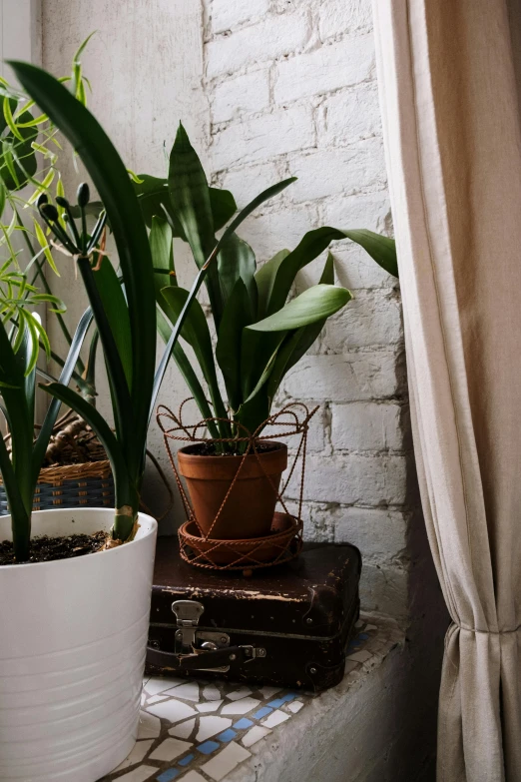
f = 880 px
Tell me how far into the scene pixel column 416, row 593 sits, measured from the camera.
Roughly 1.263 metres.

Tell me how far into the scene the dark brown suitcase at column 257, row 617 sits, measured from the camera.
Roughly 1.070 metres.

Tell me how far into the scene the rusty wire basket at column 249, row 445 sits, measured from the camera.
Roughly 1.124 metres.

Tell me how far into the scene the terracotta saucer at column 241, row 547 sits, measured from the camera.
Roughly 1.120 metres.

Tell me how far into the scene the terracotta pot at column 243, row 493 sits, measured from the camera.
Roughly 1.114 metres.

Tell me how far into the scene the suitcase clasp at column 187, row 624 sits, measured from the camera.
Roughly 1.095 metres.

